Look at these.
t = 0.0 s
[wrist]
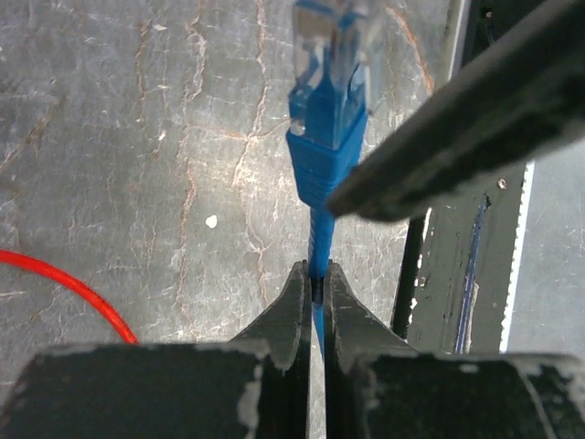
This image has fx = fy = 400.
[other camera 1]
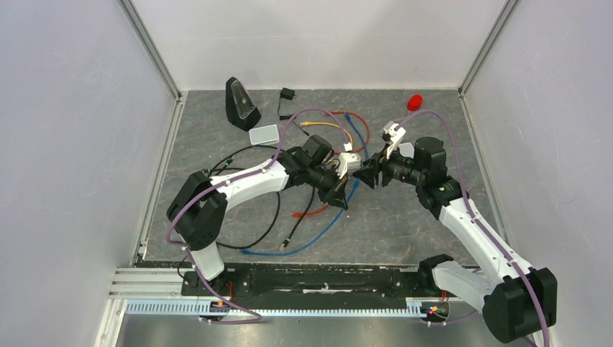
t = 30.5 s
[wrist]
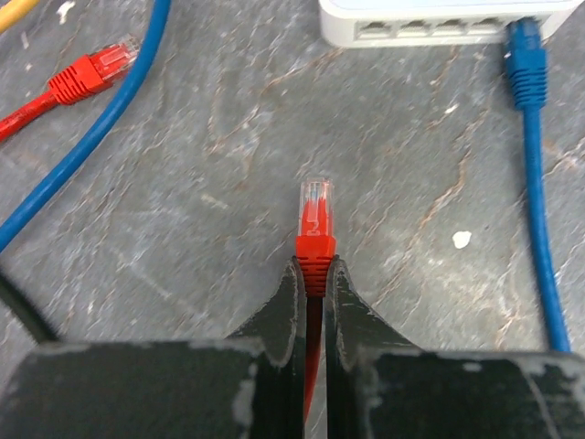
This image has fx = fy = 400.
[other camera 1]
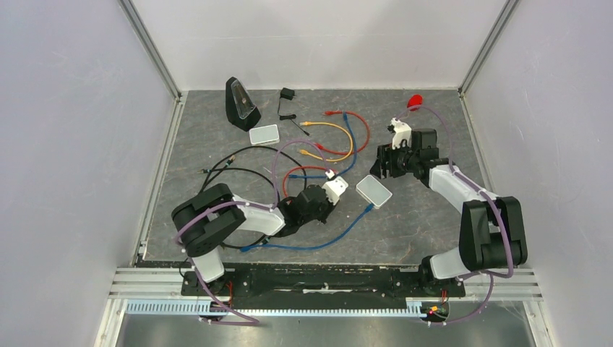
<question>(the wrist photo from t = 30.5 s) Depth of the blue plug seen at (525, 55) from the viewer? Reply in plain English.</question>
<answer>The depth is 14.8 centimeters.</answer>
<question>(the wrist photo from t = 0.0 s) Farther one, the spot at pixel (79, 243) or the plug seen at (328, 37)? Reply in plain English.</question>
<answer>The spot at pixel (79, 243), I'd say.</answer>
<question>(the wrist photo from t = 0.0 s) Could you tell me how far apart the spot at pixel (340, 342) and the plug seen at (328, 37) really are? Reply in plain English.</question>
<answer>It's about 5.3 centimeters.</answer>
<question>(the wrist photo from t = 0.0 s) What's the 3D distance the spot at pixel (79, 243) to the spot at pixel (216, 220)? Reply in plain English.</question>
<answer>It comes to 7.1 centimeters.</answer>
